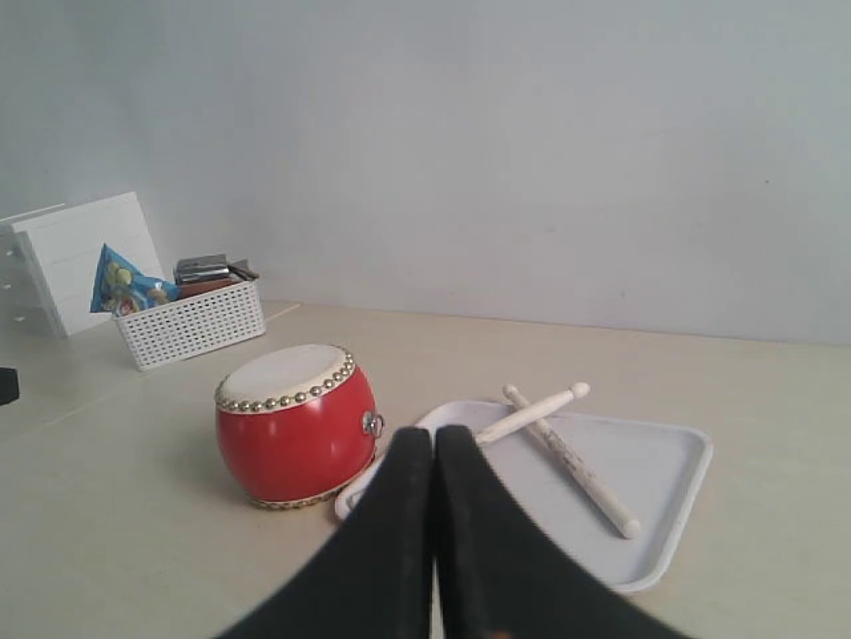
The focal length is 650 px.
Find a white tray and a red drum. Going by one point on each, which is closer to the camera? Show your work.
White tray: at (664, 486), depth ≈ 47.6 cm
Red drum: at (294, 424), depth ≈ 52.3 cm
Comparison: 47.6 < 52.3
Closer: white tray
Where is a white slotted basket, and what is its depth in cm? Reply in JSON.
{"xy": [186, 324], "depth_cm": 97.3}
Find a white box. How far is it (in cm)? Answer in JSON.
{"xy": [67, 252], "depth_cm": 127.2}
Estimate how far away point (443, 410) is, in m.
0.632
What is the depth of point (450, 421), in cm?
62.3
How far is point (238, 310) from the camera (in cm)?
99.7
